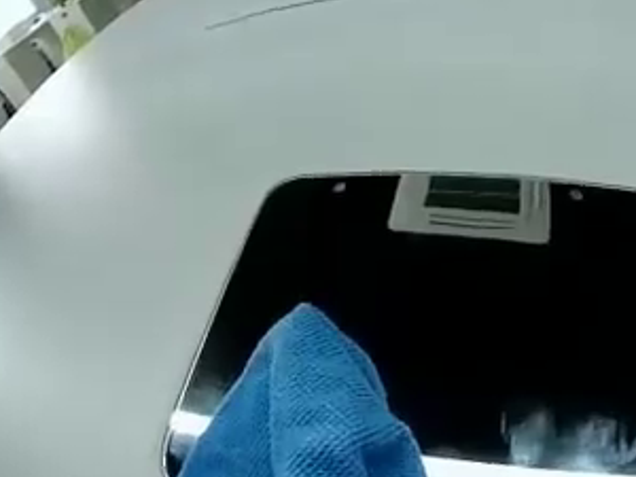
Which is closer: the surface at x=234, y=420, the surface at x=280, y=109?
surface at x=234, y=420
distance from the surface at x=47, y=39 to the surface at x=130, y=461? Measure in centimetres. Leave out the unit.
516.1
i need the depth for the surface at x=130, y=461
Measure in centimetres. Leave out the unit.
16.1
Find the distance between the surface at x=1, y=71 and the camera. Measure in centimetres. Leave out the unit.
381.2
